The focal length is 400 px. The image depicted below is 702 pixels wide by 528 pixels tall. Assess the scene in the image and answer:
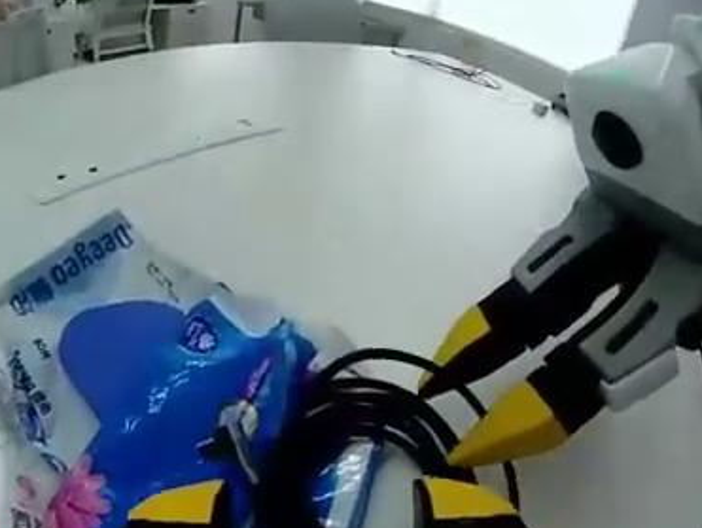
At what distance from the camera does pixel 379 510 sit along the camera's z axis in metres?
0.15

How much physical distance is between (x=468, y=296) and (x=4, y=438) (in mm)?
292

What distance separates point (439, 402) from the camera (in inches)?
8.16

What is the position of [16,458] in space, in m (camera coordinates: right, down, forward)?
(-0.125, 0.069, 0.096)

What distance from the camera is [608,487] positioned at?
0.589 feet

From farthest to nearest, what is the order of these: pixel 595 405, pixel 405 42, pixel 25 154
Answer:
pixel 405 42
pixel 25 154
pixel 595 405

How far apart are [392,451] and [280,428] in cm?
7.1

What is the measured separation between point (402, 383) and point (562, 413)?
0.10 m

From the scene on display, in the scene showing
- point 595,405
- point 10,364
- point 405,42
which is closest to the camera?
point 595,405

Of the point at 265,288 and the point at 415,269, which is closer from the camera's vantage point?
the point at 265,288

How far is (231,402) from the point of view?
0.14m

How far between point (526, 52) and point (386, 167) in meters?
2.19

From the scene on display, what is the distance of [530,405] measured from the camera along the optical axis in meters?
0.13

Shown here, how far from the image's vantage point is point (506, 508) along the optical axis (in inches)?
3.26

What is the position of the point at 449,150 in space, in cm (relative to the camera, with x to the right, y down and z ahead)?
(13.9, -16.2, 53.8)

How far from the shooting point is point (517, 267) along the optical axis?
0.591 feet

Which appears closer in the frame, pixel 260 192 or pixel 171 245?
pixel 171 245

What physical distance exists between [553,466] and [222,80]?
27.38 inches

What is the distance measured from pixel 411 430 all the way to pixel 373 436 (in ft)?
0.06

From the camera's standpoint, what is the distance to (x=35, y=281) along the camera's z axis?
178 mm

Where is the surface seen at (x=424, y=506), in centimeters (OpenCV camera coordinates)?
(2.0, 6.1, 8.7)

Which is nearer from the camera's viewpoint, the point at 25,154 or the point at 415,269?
the point at 415,269

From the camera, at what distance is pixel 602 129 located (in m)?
0.12
